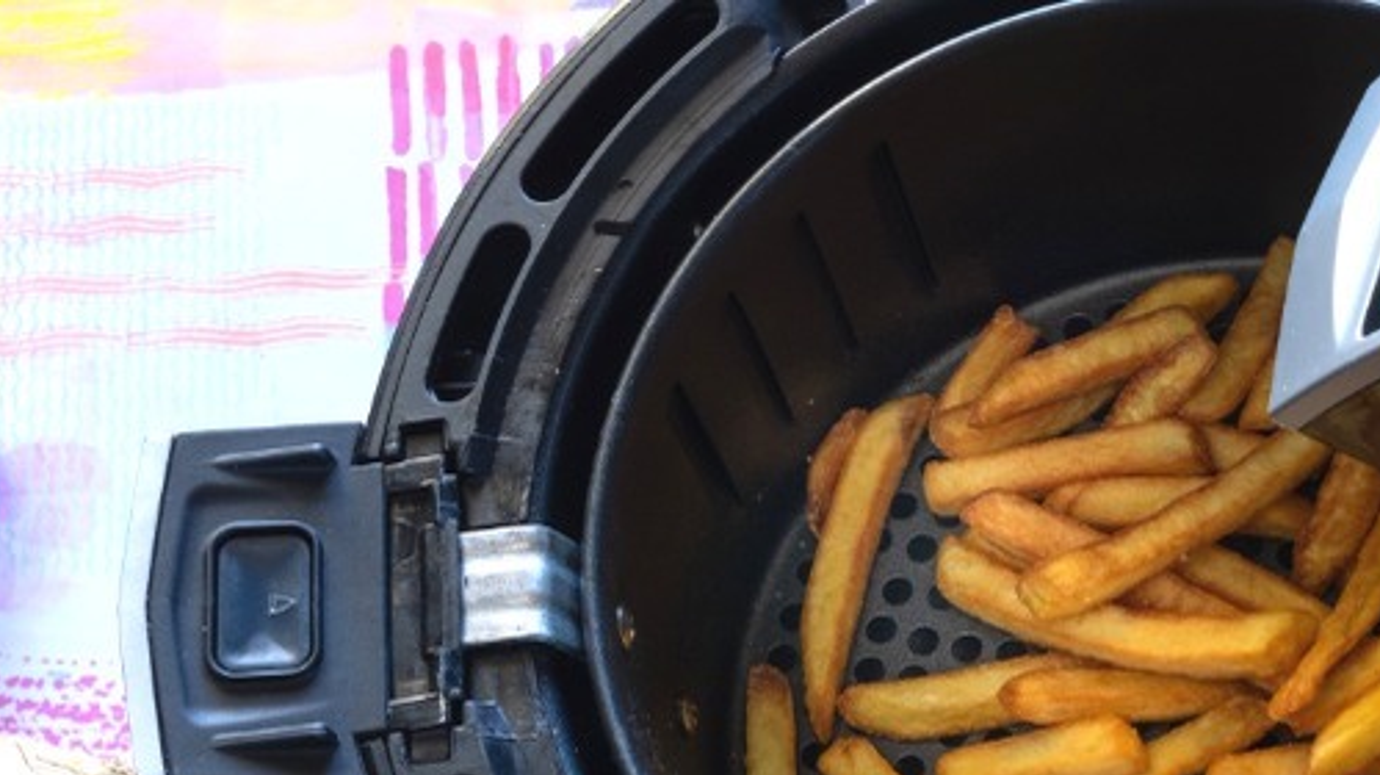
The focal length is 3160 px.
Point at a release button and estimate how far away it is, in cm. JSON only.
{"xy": [264, 602], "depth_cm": 60.3}
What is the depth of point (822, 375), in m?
0.734
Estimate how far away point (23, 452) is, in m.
0.818
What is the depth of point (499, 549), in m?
0.615
